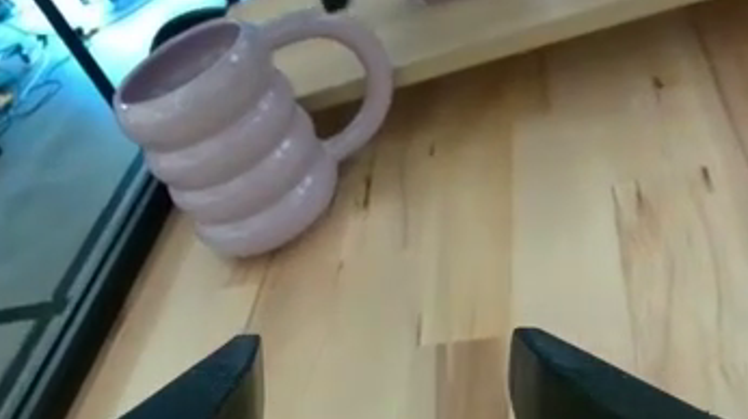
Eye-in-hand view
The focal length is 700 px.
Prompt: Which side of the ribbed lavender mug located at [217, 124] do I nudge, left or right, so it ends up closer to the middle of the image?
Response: Left.

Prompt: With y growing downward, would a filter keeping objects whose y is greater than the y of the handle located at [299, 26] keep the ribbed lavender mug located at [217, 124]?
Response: Yes.

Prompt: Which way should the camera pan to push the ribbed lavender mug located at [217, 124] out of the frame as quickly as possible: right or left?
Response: Right.

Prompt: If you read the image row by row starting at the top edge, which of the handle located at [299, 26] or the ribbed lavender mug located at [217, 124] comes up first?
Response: The handle.

